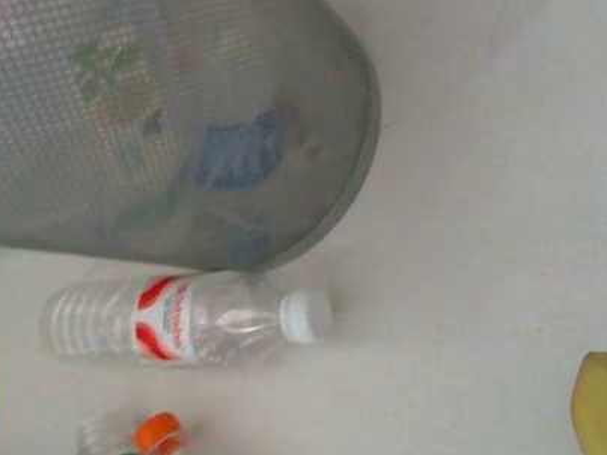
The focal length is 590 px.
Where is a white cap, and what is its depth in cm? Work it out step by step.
Pixel: (303, 311)
Opposite edges: (306, 291), (306, 344)
Size in the image = 344 − 291 = 53 px
True size ≈ 2.9 cm
Distance = focal length × true size ÷ size in the image = 590 × 2.9 ÷ 53 = 32.3 cm
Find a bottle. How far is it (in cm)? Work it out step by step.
Pixel: (213, 318)
Opposite edges: (183, 276), (188, 365)
Size in the image = √((188 − 183)² + (365 − 276)²) = 89 px
True size ≈ 5.3 cm
Distance = focal length × true size ÷ size in the image = 590 × 5.3 ÷ 89 = 35.1 cm
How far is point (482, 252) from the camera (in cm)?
32.8
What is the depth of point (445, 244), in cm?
34.2
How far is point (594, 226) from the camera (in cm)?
29.9
